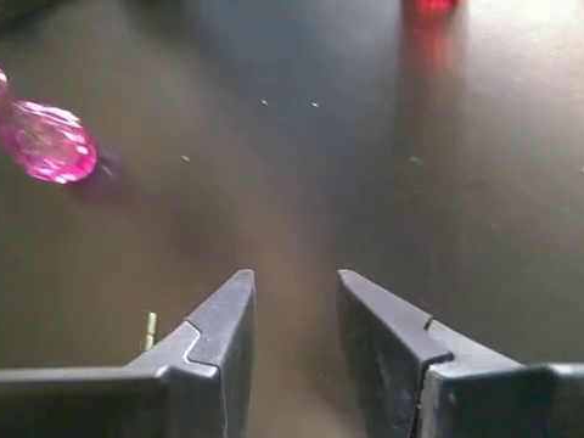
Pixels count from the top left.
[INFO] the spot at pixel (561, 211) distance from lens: 302 mm
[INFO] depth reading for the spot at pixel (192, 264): 311 mm
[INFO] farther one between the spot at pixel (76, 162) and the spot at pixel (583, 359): the spot at pixel (76, 162)
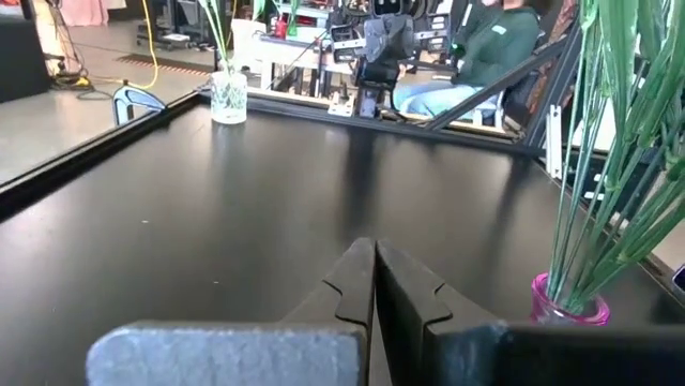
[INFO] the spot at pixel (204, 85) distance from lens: 782 mm
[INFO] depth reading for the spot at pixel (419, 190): 517 mm
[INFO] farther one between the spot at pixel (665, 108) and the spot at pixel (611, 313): the spot at pixel (611, 313)
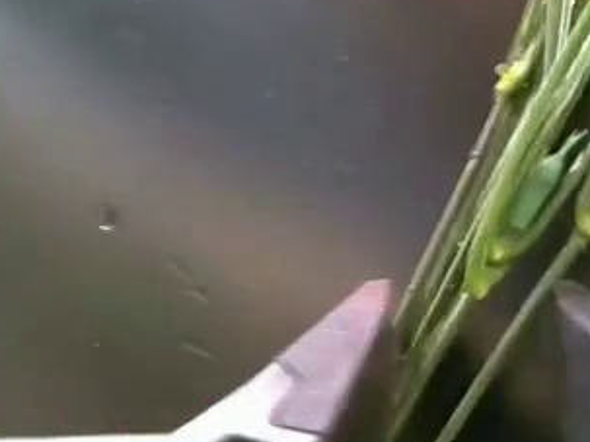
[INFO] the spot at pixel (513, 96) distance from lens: 113 mm
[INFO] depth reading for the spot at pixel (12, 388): 151 mm
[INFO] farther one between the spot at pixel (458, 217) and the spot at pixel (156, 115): the spot at pixel (156, 115)
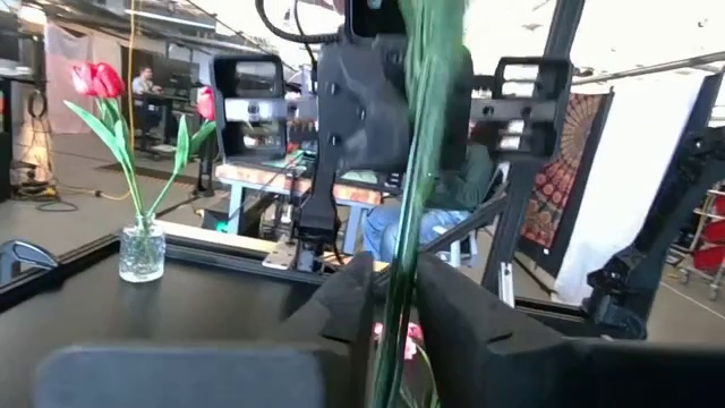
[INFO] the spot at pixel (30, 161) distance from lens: 3600 mm
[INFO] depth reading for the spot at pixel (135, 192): 580 mm
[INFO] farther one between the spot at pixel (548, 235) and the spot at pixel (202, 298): the spot at pixel (548, 235)
